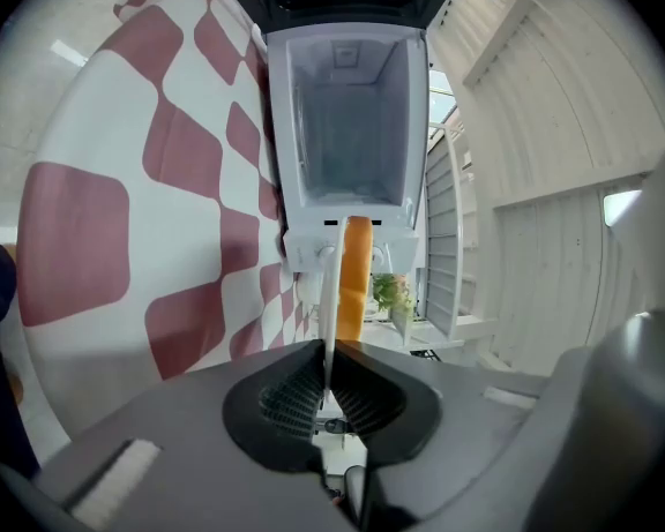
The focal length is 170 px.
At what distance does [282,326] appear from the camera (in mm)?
344

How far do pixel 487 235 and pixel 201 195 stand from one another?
2.575 meters

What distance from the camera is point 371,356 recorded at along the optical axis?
83mm

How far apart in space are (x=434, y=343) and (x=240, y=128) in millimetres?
1824

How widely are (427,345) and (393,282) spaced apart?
1.341 meters

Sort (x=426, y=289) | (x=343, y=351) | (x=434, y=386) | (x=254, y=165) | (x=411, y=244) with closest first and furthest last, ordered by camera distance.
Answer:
1. (x=434, y=386)
2. (x=343, y=351)
3. (x=254, y=165)
4. (x=411, y=244)
5. (x=426, y=289)

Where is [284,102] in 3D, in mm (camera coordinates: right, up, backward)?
(-70, 241, -191)

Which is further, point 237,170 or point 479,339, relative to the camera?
point 479,339

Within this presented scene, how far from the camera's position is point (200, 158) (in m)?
0.113

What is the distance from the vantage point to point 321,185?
0.986 ft

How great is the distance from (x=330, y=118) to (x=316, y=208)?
154 millimetres

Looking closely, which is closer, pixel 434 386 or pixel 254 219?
pixel 434 386

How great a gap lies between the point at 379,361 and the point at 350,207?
259mm

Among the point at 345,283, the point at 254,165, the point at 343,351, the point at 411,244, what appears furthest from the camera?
the point at 411,244

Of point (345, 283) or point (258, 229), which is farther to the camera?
point (258, 229)

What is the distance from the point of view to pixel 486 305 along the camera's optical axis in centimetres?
176.3

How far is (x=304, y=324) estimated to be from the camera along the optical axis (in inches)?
21.21

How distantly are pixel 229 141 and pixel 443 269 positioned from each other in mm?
1797

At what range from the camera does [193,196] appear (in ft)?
0.377

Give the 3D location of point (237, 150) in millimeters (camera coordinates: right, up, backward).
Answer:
(-111, 135, -164)

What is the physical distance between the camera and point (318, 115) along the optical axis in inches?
8.98

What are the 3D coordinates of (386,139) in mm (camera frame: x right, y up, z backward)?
(86, 201, -232)

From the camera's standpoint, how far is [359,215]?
294mm
